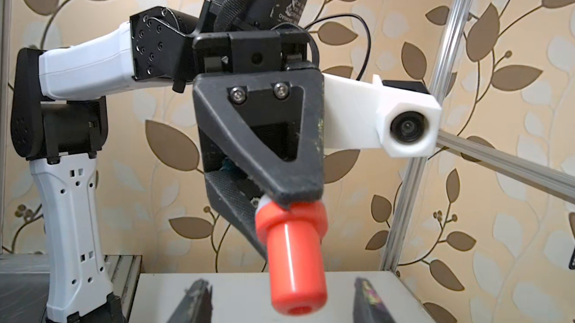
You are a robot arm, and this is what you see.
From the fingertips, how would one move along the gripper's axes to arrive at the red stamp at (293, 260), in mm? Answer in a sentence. In the end effector's own frame, reaching the red stamp at (293, 260) takes a move of 3 mm right, 11 mm up and 5 mm forward.
